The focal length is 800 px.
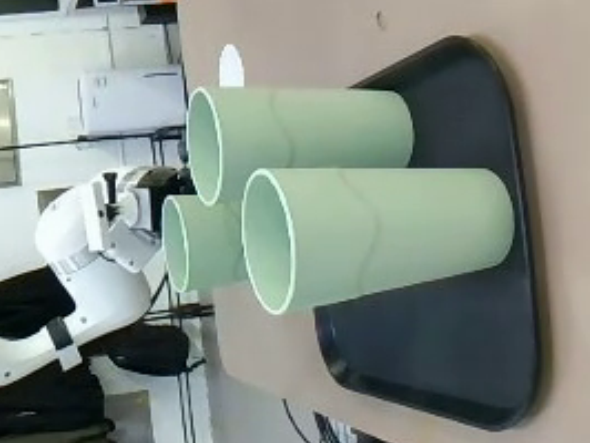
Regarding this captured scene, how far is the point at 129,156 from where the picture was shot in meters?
4.30

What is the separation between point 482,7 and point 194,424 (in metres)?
4.08

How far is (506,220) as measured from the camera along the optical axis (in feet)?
1.66

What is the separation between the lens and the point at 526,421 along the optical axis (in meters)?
0.51

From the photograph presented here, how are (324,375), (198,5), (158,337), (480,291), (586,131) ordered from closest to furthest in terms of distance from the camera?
(586,131), (480,291), (324,375), (198,5), (158,337)

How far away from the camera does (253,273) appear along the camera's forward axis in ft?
1.67

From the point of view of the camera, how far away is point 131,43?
14.253ft

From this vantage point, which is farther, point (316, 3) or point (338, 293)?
point (316, 3)

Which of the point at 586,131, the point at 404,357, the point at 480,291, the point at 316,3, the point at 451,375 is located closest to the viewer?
the point at 586,131

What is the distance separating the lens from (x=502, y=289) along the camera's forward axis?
529 millimetres

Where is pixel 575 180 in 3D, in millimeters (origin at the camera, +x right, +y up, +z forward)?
(165, 26, 455)

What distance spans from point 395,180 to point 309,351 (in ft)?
1.34

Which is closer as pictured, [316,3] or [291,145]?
[291,145]

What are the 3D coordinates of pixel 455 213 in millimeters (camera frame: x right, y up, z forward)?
(99, 6, 489)

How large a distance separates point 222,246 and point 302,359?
0.26 m

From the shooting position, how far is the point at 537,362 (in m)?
0.48

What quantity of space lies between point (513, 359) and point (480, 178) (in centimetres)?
12.1

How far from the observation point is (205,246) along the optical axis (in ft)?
2.16

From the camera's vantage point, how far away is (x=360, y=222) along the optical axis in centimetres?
45.7

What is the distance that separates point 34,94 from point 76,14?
51.4 cm

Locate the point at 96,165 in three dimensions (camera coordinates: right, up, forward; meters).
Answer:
(-1.056, 0.313, 4.242)

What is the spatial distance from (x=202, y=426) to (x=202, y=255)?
389.2 cm
